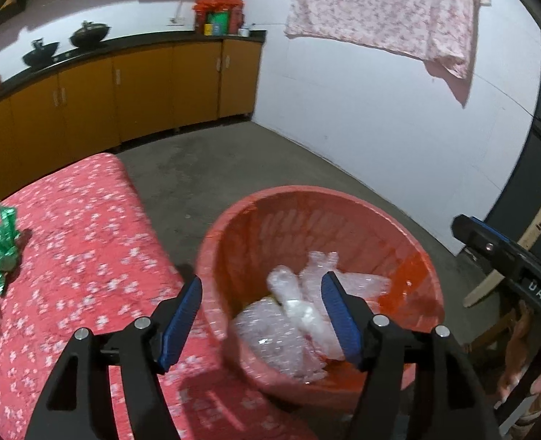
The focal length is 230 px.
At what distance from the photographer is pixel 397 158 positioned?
43.24 inches

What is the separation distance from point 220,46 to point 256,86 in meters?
0.510

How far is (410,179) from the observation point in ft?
3.537

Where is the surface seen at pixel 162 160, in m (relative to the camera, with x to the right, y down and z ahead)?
(-0.671, -0.372, 1.256)

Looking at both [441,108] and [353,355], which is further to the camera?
[441,108]

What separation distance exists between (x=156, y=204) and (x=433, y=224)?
1.479 m

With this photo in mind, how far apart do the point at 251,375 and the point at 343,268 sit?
0.275 meters

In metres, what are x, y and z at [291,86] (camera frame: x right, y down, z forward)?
(0.163, -0.970, 1.436)

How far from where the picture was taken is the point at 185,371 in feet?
0.407

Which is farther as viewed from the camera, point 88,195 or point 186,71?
point 186,71

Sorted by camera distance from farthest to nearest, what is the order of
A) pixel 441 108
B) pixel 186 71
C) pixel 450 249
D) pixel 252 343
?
1. pixel 186 71
2. pixel 450 249
3. pixel 441 108
4. pixel 252 343

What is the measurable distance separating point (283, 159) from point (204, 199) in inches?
24.80

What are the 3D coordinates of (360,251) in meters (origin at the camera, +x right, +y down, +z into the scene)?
(0.143, 0.049, 0.334)

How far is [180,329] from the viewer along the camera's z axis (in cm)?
7.7

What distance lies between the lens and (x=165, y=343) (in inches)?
2.50

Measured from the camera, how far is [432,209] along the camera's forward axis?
1.027 meters

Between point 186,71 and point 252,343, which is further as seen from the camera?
point 186,71

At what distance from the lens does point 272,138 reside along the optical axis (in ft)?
5.524

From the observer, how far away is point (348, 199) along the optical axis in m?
0.311

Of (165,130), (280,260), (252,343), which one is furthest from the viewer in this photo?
(165,130)

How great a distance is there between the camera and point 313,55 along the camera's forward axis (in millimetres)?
1187

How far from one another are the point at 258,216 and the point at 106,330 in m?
0.219

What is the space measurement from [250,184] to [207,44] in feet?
3.573
